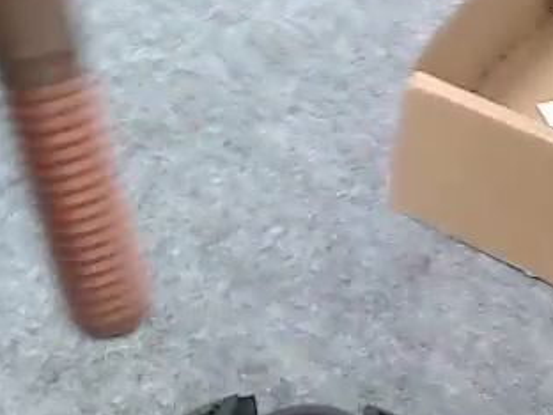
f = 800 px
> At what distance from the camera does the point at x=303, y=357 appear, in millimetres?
287 millimetres
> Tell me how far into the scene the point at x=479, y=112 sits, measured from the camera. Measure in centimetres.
28.0 centimetres
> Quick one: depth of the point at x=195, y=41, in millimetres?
418 millimetres
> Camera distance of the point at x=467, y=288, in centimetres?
31.0 centimetres
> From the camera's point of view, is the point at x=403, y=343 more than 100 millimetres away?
Yes
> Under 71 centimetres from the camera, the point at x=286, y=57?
Yes
